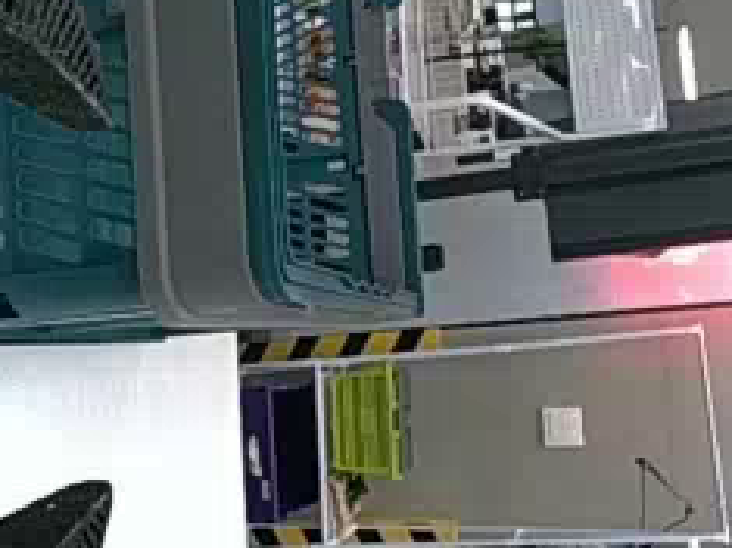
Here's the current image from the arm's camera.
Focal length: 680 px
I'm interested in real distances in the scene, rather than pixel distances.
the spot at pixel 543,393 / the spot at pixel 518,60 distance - 6.9 meters
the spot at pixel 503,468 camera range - 2.2 meters
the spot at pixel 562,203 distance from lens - 1.5 meters
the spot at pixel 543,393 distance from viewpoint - 2.2 meters
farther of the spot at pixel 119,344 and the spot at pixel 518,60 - the spot at pixel 518,60
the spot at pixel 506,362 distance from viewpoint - 2.2 meters
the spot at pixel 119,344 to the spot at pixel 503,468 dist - 1.8 meters
